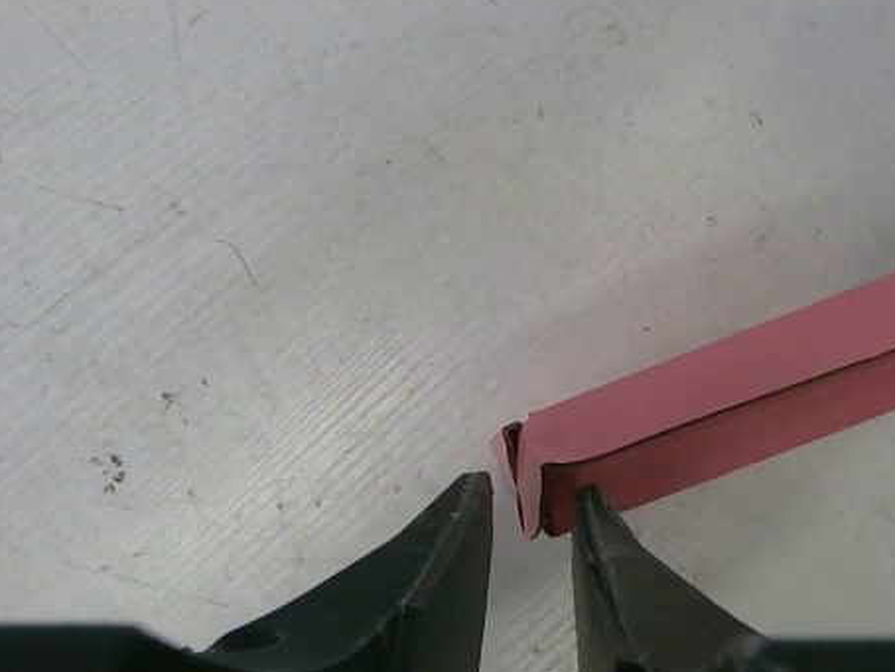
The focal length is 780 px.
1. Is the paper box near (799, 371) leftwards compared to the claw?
Nope
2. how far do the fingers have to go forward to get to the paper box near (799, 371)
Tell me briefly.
The approach-axis offset between the TCP and the paper box near (799, 371) is 2.2 cm.
